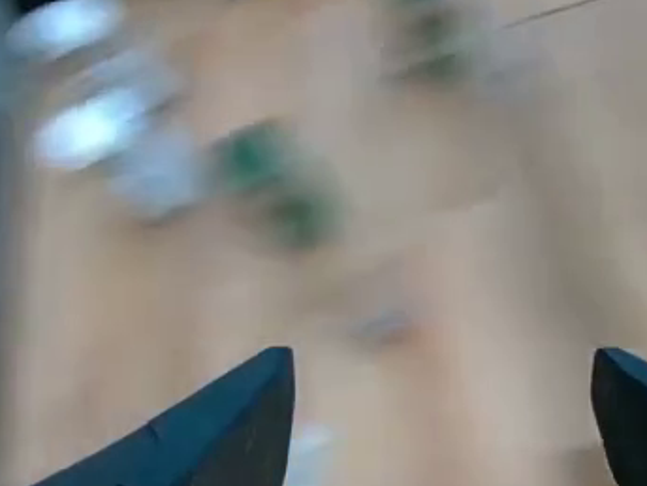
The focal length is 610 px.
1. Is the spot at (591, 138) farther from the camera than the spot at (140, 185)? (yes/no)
no
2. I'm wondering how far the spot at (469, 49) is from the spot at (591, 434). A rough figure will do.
approximately 308 mm
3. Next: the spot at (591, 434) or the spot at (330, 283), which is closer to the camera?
the spot at (591, 434)
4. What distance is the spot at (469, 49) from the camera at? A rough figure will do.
approximately 489 mm
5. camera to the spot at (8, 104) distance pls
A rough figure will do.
approximately 641 mm
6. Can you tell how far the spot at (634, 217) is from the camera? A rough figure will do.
approximately 353 mm
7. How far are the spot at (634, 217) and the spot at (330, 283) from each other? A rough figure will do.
approximately 213 mm
